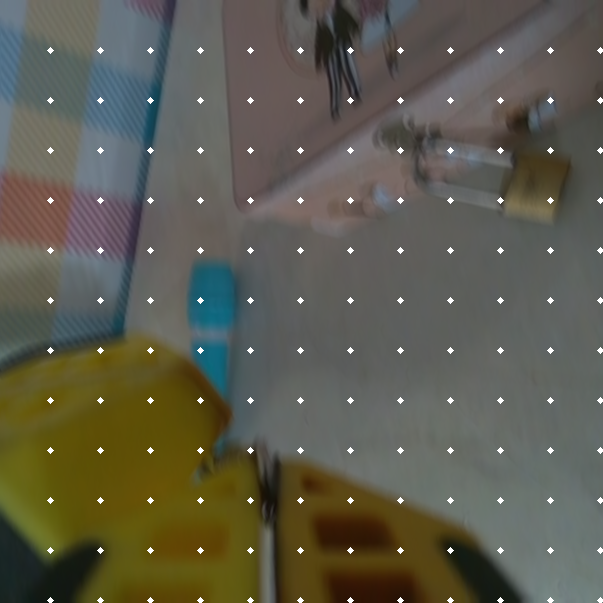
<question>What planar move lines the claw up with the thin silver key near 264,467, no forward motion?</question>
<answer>0 cm to the left / 1 cm up.</answer>
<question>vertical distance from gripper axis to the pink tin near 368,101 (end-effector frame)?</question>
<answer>6 cm up.</answer>
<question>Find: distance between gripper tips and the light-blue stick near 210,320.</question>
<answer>35 cm.</answer>
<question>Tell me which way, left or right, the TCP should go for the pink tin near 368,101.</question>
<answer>Right.</answer>
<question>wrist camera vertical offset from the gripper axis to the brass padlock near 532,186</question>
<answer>2 cm up.</answer>
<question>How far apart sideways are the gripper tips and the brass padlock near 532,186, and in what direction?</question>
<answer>13 cm to the right.</answer>
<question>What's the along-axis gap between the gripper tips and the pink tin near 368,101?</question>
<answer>19 cm.</answer>
